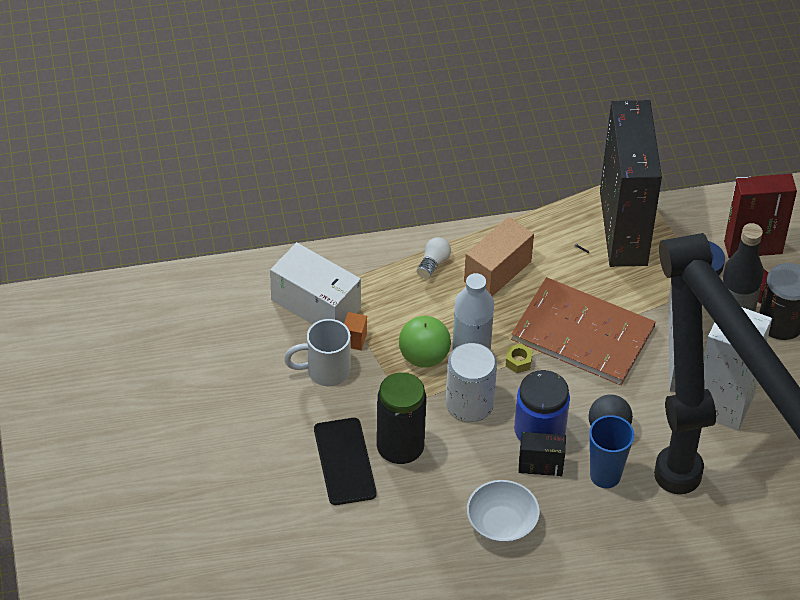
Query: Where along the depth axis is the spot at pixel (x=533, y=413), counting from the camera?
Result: Approx. 11.4ft.
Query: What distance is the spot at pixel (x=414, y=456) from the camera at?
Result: Approx. 11.5ft.
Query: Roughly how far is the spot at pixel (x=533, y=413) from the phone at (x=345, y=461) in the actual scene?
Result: Approx. 1.0ft.
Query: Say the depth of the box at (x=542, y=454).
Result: Approx. 11.4ft.
